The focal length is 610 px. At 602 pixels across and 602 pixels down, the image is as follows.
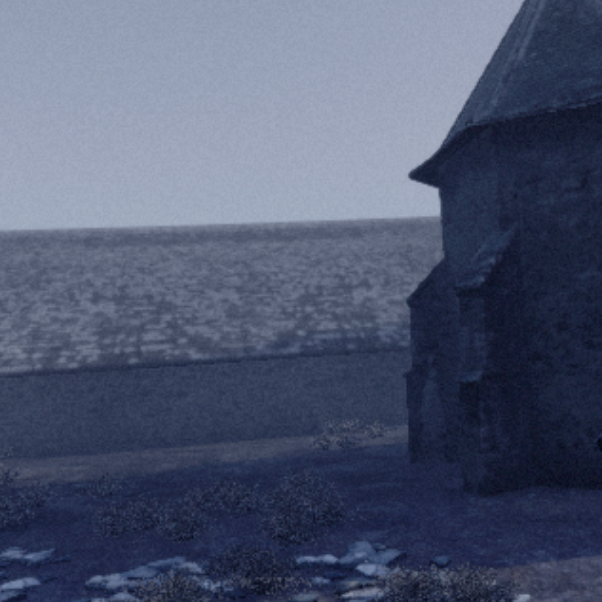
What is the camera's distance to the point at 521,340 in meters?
12.2

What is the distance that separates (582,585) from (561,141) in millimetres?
8281

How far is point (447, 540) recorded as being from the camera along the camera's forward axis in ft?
29.7

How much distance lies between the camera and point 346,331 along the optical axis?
2336 cm

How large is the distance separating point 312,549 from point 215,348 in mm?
13673

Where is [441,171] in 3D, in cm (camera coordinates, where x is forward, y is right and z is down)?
(1536, 348, -315)

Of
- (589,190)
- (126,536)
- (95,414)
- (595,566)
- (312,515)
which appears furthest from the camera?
(95,414)

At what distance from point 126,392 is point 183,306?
170 inches

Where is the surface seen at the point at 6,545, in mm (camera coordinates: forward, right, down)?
(10188, -5073, 4247)

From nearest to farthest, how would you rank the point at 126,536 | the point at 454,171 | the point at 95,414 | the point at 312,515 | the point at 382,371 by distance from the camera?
the point at 312,515, the point at 126,536, the point at 454,171, the point at 95,414, the point at 382,371

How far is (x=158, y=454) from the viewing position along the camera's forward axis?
1883cm

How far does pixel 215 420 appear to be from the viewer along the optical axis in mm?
21678

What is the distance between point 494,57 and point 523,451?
370 inches

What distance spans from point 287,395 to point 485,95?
12448 millimetres

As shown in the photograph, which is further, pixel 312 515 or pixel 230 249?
pixel 230 249

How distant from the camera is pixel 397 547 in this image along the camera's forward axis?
29.0 feet

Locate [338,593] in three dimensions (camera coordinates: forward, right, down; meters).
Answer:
(7.24, 0.46, 3.60)

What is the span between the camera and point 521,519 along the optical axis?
9.86m

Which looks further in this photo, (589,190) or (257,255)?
(257,255)

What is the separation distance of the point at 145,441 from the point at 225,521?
1119cm

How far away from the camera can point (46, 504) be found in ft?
43.0

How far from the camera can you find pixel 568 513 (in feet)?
32.8

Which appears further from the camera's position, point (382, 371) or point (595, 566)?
point (382, 371)
